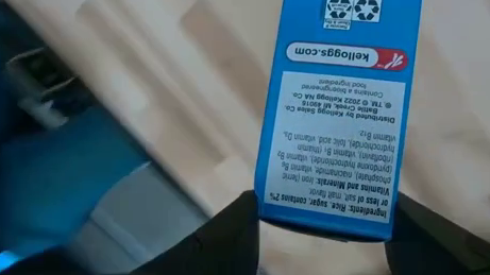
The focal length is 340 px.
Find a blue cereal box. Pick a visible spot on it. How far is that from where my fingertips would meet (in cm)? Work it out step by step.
Where the fingertips would meet: at (318, 207), depth ≈ 10.9 cm
Blue cereal box: at (335, 124), depth ≈ 9.9 cm
Ahead = object depth − fingertip depth = 9.9 − 10.9 = -1.0 cm
Right of the fingertips ≈ 0.4 cm
Down from the fingertips ≈ -2.6 cm
Distance = √(ahead² + right² + down²) = √((-1.0)² + 0.4² + (-2.6)²) = 2.8 cm
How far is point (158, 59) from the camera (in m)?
0.351
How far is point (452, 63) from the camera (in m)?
0.282
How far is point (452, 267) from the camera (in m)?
0.064
